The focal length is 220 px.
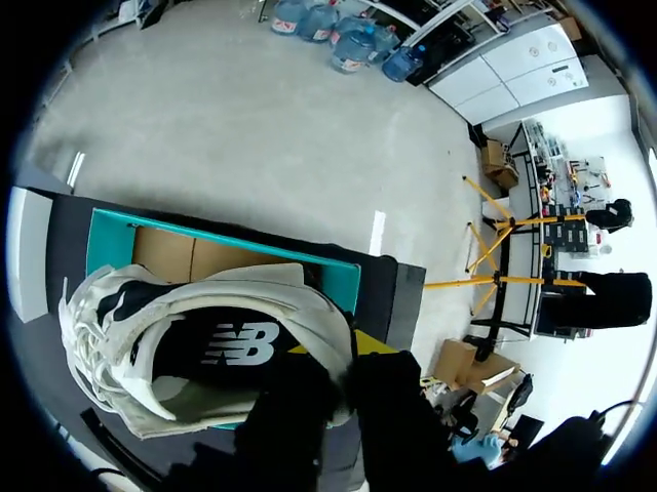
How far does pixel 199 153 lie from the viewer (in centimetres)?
91.8

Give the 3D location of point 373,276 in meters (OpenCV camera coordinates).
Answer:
(0.068, 0.055, 0.494)

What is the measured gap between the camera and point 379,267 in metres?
0.50

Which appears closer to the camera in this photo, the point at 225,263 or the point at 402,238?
the point at 225,263

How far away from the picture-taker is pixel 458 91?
5.390 feet

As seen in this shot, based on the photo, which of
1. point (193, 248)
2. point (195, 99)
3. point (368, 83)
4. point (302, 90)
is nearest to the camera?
point (193, 248)

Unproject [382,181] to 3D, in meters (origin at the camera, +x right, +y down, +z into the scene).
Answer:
(0.267, -0.489, 1.426)

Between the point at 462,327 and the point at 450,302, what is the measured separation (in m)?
0.40

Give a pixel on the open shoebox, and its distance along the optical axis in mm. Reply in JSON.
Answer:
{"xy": [236, 257], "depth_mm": 358}

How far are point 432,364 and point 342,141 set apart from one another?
1.99 meters

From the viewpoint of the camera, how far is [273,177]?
1112 mm

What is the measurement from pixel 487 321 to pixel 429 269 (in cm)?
114.7

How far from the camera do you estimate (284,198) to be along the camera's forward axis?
44.99 inches

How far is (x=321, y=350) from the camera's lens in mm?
81

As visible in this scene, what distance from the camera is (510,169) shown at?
189.4cm

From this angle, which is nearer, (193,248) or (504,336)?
(193,248)

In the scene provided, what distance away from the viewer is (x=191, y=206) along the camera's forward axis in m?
0.92

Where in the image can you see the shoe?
(194, 347)

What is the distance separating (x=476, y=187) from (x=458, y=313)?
128.0 centimetres
